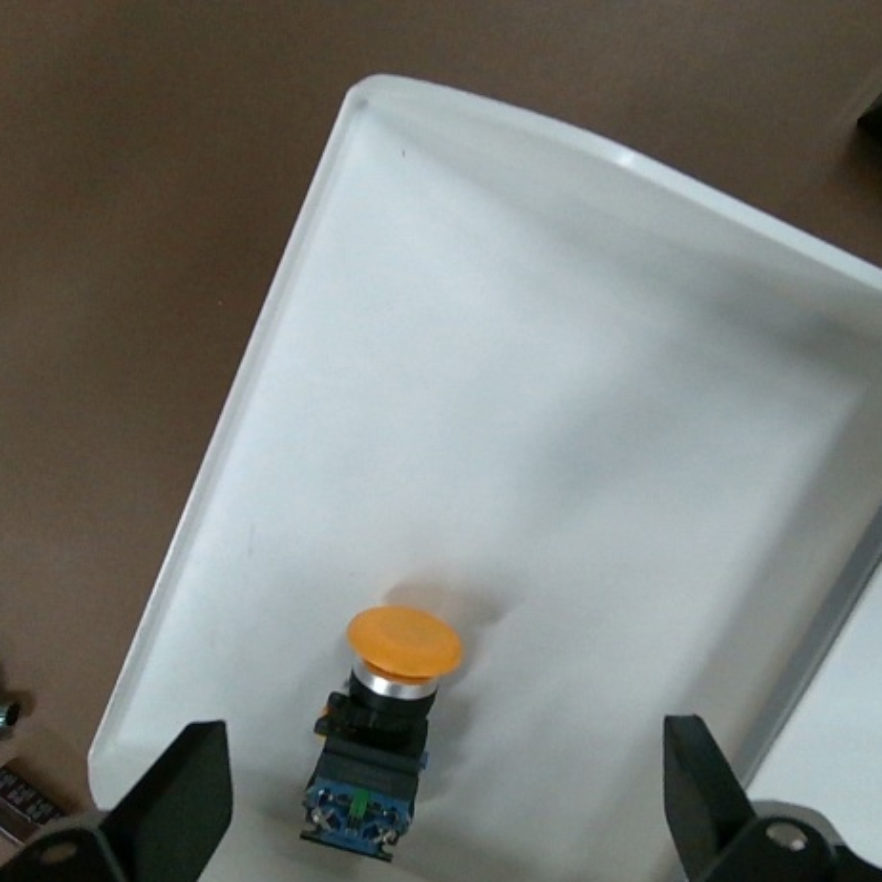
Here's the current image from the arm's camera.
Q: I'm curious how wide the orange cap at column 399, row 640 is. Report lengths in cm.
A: Roughly 3.6 cm.
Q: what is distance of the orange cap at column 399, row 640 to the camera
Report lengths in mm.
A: I'd estimate 239 mm.
